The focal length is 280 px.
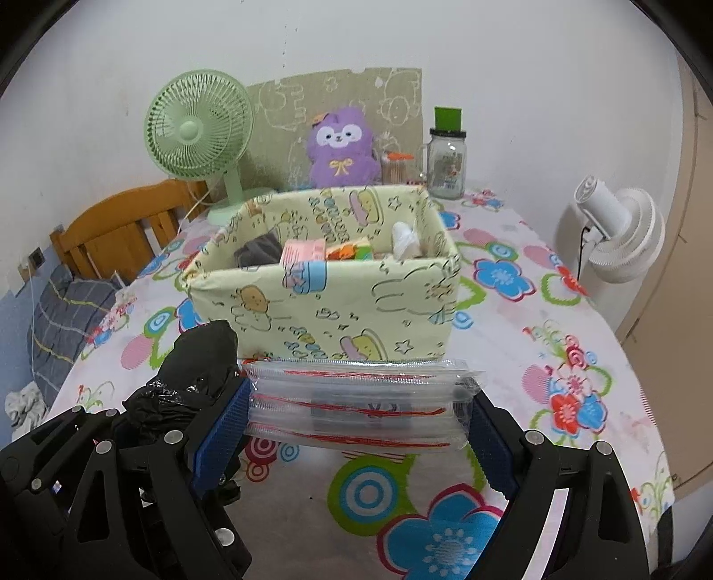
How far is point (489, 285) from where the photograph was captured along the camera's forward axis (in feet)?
0.94

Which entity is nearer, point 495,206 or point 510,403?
point 510,403

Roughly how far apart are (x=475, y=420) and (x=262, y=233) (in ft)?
0.93

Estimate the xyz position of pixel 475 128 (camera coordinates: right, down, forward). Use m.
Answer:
(0.284, -0.416, 0.503)

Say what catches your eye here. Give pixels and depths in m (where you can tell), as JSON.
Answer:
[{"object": "clear packet", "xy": [356, 401]}, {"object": "green fan", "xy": [201, 133], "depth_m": 0.338}, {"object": "white fan", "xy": [619, 232]}, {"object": "fabric box", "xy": [329, 286], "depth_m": 0.167}, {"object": "flowered tablecloth", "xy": [556, 340], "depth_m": 0.217}]

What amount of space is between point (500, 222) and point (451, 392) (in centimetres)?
41.8

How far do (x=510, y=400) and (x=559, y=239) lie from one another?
761 mm

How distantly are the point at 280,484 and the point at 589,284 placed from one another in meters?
1.15

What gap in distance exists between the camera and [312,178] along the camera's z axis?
501 millimetres

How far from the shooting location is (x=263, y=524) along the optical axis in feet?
0.42

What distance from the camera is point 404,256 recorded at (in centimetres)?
23.6

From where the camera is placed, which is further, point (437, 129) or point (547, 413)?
point (437, 129)

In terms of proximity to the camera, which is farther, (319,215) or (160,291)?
(160,291)

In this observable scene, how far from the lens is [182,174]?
15.58 inches

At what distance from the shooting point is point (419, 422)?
9.4cm

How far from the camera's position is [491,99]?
1.460ft

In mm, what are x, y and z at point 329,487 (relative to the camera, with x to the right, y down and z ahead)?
(-16, 118, 150)

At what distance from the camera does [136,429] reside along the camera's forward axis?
8.3cm
